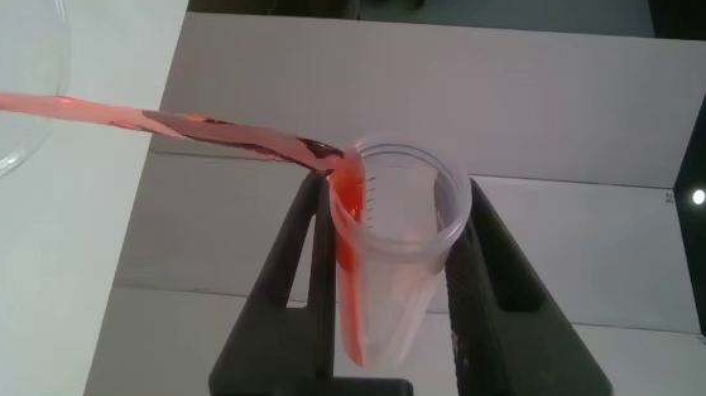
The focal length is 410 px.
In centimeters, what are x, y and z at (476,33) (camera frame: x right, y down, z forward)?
(32.5, -43.3, 107.4)

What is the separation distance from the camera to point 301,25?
43.22 inches

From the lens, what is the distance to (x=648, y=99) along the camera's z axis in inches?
45.03

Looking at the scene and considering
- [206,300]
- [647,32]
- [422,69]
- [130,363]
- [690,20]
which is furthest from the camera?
[647,32]

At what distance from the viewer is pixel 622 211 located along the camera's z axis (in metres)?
1.252

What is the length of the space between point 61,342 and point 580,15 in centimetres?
412.4

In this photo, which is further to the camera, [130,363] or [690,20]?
[690,20]

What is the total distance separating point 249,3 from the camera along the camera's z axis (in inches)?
111.21

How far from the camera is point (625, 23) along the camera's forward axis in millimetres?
3376

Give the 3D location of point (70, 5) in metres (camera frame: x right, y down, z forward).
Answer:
(-0.177, -0.120, 0.254)

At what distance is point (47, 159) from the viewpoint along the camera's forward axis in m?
0.243

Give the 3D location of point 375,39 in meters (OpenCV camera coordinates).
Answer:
(0.061, -0.422, 1.093)

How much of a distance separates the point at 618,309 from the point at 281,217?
0.979 meters

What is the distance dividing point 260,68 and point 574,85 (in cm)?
86.8

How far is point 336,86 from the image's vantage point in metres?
1.143

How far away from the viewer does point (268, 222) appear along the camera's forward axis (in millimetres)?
1138

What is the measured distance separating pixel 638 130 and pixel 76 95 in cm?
138.4

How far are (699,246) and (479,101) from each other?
1244mm

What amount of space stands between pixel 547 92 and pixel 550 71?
5.8 centimetres

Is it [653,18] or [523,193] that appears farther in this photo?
[653,18]

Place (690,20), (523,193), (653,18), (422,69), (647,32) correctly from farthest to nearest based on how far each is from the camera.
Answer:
(647,32) > (653,18) > (690,20) > (523,193) > (422,69)

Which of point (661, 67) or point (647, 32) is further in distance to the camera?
point (647, 32)

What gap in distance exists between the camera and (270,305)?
0.079 meters
